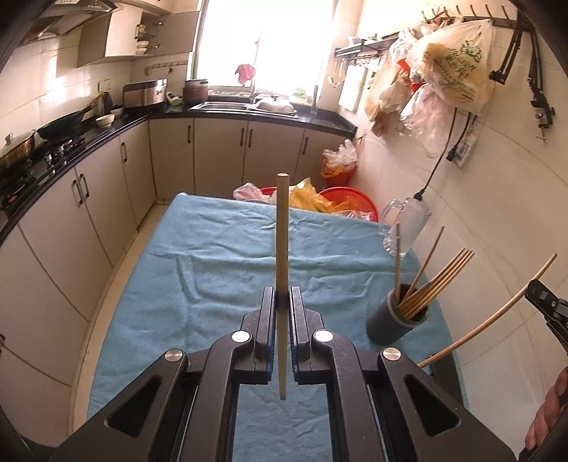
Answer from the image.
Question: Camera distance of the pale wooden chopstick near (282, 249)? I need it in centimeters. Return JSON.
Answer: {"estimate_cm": 12}

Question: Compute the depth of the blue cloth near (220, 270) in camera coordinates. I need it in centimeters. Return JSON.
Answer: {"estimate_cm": 41}

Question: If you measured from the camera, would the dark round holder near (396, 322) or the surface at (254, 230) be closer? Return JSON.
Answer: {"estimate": "dark round holder near (396, 322)"}

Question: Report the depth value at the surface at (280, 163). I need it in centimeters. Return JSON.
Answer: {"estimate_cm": 144}

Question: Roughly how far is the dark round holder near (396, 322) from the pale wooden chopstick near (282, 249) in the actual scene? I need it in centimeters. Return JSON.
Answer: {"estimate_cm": 27}

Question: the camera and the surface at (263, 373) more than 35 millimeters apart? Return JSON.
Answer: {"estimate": true}

